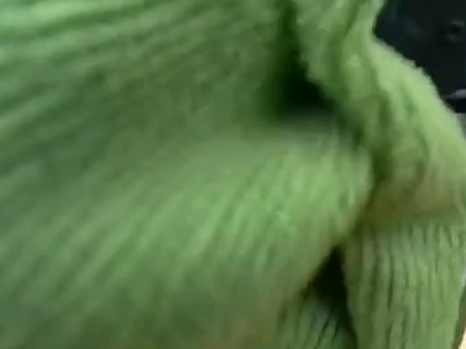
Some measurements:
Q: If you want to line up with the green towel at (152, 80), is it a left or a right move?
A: Left
